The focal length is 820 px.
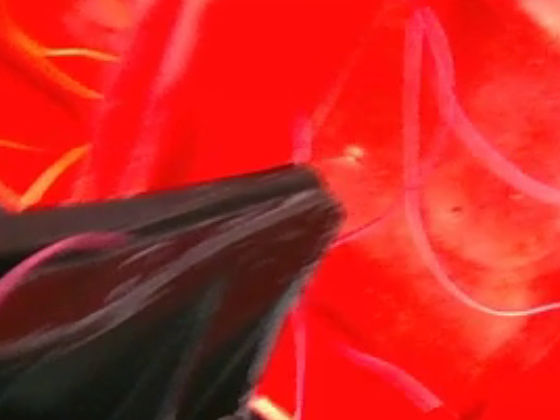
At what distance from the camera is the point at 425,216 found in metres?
0.246

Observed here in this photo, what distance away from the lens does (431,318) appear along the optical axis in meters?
0.259

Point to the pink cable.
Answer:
(299, 389)

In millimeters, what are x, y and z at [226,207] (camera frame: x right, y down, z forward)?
(-10, 0, 171)

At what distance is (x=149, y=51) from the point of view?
0.577ft

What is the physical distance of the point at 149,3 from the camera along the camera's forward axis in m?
0.171

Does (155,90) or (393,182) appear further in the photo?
(393,182)

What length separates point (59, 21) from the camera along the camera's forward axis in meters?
0.289

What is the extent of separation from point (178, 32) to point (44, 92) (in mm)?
144

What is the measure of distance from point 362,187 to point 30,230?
0.405ft

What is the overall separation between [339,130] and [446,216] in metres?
0.041

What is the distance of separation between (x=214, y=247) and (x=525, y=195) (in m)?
0.105

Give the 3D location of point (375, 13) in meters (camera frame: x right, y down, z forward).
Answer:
(0.026, -0.053, 0.231)

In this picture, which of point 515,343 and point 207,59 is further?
point 515,343

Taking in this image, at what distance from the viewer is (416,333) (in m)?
0.264

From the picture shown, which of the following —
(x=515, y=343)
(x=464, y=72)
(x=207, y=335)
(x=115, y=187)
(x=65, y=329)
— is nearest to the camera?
(x=65, y=329)

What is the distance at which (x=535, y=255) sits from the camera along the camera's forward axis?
0.757ft

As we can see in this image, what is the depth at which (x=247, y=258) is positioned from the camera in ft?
0.544
